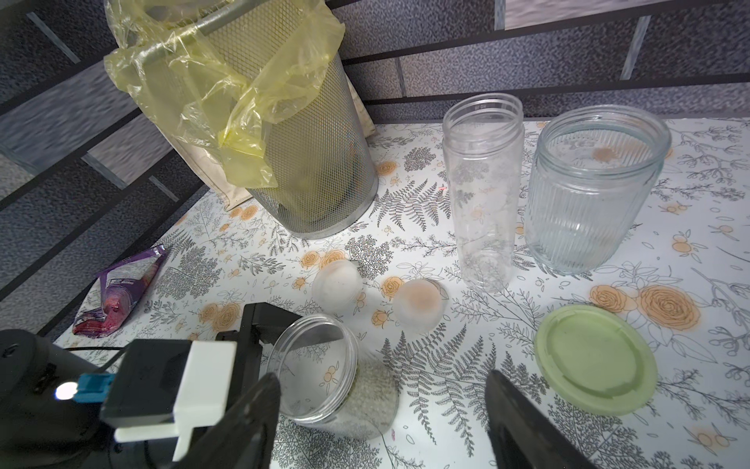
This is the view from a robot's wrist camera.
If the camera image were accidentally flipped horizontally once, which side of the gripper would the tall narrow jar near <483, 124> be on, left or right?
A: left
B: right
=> A: left
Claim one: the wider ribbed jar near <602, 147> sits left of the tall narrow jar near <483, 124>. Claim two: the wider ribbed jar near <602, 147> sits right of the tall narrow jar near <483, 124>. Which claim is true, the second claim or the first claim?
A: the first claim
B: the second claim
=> B: the second claim
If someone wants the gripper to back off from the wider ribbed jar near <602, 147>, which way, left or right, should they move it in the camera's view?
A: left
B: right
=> A: left
